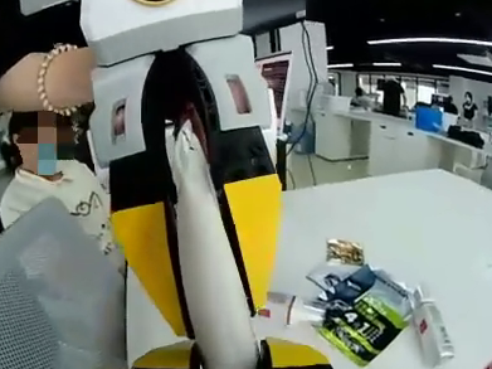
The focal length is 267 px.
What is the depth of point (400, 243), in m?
0.423
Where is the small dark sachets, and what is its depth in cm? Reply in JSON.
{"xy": [359, 315], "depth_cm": 28.8}
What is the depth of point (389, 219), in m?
0.510
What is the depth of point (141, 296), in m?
0.357
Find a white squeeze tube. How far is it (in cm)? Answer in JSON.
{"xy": [208, 300], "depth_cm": 8.5}
